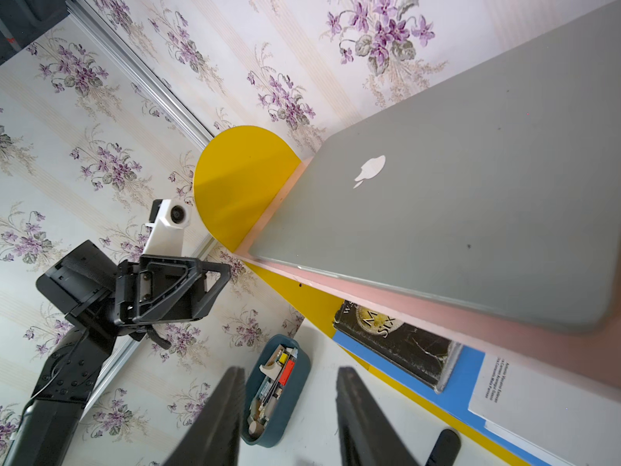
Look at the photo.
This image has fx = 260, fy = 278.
Question: How far must the end effector move forward until its tips are level with the laptop lid at (474, 222)?
Answer: around 62 millimeters

Question: Looking at the image, how far left or right of the fingertips is the laptop lid at (474, 222)?
Answer: right by 98 millimeters

Question: Does pointing the jaws straight at the laptop lid at (474, 222) require an upward or a downward shift in the gripper camera image?
Answer: up

